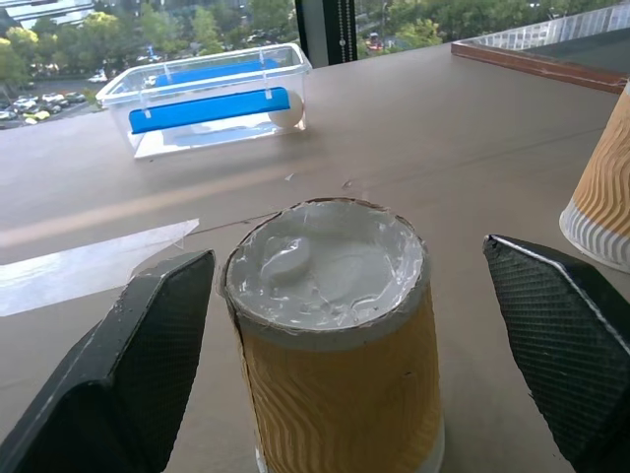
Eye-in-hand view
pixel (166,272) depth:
0.080m.
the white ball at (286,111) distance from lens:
0.388m.
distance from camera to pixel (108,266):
0.263m.
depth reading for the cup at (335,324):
0.081m.
